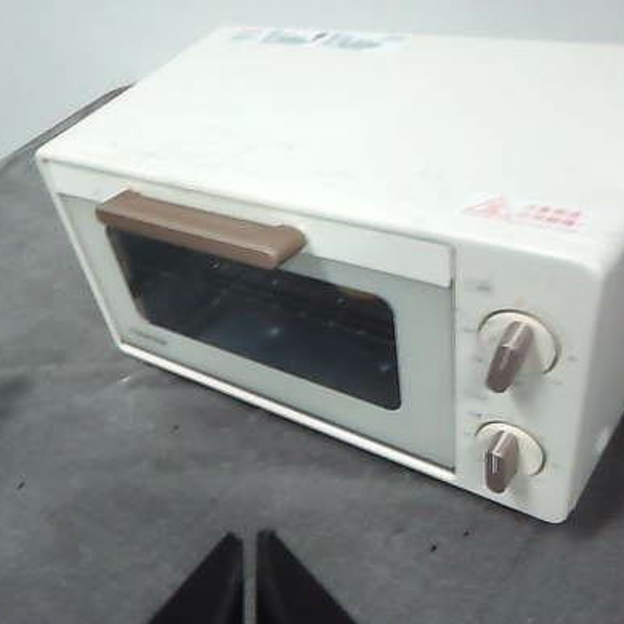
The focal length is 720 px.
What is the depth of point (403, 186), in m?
0.357
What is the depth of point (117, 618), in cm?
44.8
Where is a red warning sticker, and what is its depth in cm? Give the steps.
Position in the image: (494, 207)
Edge pixels: (471, 203), (584, 221)
Size in pixels = √((584 - 471)² + (221 - 203)²) = 114 px
Real size ≈ 4.9 cm
Depth = focal length × real size / size in pixels = 720 × 4.9 / 114 = 30.9 cm
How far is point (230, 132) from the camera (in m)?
0.438
